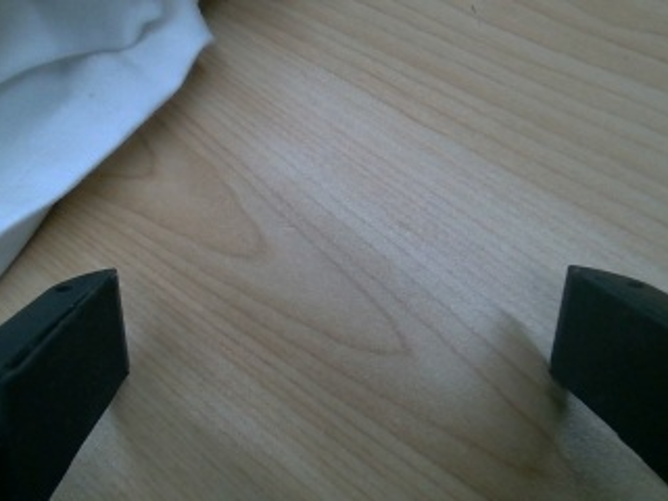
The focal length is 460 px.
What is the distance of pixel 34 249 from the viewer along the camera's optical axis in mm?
104

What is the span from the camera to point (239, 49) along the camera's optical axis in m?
0.131

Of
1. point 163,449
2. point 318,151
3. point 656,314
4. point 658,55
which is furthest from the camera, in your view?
point 658,55

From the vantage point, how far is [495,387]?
0.100m

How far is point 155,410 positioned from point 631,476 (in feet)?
0.320

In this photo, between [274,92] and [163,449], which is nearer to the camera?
[163,449]

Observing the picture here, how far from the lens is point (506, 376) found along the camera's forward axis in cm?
10.1

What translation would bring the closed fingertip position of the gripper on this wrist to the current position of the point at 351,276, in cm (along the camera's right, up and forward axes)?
(0.5, 0.0, -0.6)

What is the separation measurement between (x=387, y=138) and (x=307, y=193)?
0.088 feet

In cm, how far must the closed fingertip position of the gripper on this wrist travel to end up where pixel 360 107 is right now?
4.8

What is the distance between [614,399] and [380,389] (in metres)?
0.042

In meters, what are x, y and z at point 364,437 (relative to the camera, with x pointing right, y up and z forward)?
(0.006, -0.038, 0.094)

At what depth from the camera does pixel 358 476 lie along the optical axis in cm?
9.1

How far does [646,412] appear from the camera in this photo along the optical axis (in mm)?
70

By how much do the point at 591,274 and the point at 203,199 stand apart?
8.4cm

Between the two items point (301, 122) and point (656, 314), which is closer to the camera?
point (656, 314)

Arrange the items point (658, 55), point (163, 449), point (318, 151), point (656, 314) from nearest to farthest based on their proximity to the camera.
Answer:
point (656, 314) < point (163, 449) < point (318, 151) < point (658, 55)

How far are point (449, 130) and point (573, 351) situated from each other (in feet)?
0.218

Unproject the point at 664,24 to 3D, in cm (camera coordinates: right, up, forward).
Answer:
(9.9, 6.8, 14.5)

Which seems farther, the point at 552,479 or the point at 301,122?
the point at 301,122

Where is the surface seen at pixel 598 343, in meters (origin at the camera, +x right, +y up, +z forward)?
(0.042, -0.015, 0.077)

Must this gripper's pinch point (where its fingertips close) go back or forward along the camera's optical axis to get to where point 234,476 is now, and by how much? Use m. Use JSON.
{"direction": "back", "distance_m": 0.023}

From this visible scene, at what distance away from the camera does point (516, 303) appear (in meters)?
0.108

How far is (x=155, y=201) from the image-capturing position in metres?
0.111

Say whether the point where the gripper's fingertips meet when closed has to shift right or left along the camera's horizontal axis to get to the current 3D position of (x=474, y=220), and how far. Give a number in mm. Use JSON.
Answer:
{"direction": "right", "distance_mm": 36}

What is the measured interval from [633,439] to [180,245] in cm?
9.4

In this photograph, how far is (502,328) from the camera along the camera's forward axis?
0.345 feet
